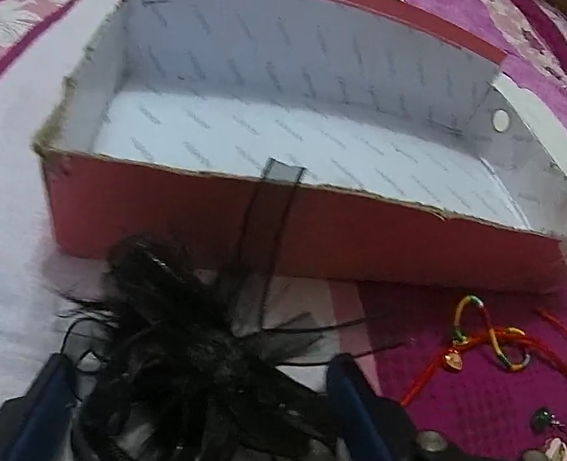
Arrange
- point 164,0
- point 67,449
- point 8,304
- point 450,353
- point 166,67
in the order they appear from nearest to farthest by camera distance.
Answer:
point 67,449 < point 8,304 < point 450,353 < point 164,0 < point 166,67

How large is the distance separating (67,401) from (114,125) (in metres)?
0.148

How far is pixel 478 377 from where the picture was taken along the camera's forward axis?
14.0cm

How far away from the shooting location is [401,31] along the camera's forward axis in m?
0.237

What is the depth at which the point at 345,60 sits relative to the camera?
0.253 metres

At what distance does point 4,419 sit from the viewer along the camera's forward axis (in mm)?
59

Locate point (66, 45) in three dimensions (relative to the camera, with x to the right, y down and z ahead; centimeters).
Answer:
(-15.5, -14.5, 24.5)

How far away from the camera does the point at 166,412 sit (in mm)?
82

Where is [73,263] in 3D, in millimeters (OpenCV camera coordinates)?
(-72, 11, 124)

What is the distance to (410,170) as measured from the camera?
0.758 ft

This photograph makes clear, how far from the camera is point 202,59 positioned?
0.238 m

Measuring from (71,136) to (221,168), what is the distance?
72 millimetres

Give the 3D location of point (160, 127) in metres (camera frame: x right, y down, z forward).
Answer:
(-0.062, -0.054, 0.194)

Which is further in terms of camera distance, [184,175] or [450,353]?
[450,353]

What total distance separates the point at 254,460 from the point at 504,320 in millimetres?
135

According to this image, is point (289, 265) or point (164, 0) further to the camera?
point (164, 0)

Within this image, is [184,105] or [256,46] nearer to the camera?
[184,105]

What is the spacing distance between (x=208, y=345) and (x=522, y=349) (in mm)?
154

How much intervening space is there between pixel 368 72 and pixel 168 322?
237mm

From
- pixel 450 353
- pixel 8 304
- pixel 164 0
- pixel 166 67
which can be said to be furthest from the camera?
pixel 166 67

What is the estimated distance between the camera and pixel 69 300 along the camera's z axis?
114 mm

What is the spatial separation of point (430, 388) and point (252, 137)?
0.484ft

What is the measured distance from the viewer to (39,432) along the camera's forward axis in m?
0.062
